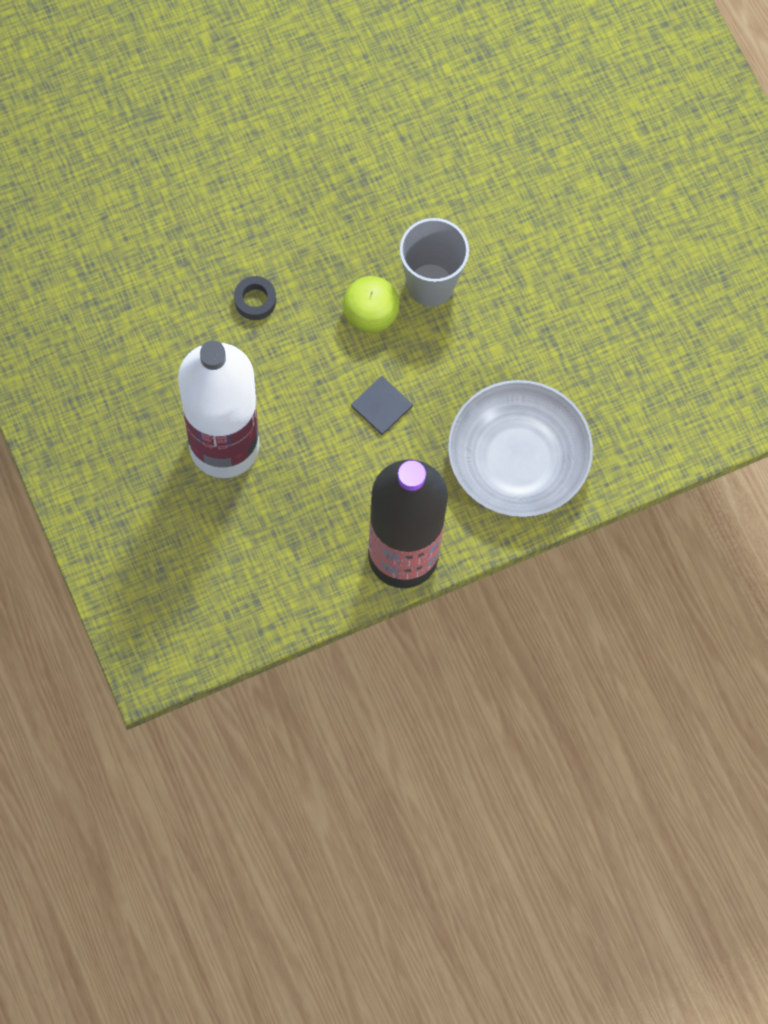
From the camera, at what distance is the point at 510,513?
2854 millimetres

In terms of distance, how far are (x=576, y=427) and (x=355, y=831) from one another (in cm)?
94.7

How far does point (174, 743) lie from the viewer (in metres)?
3.615

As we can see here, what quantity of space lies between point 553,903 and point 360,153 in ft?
4.012

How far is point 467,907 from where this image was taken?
354.7 cm

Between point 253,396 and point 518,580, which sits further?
point 518,580

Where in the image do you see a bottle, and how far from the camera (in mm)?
(406,523), 2631 mm

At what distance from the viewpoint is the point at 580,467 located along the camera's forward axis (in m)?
2.889

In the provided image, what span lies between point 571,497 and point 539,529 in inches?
2.41

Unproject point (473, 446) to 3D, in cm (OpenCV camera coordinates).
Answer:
(11.3, -8.2, 291.2)

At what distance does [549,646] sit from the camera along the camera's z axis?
12.066 ft

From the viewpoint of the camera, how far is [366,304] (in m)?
2.909

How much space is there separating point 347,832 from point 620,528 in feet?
2.175

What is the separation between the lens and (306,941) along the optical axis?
3.526m

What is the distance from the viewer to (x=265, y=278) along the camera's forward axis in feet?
9.729

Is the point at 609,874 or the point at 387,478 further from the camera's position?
the point at 609,874

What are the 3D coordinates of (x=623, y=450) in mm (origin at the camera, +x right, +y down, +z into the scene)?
(303, -78, 2925)

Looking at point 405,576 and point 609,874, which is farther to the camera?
point 609,874
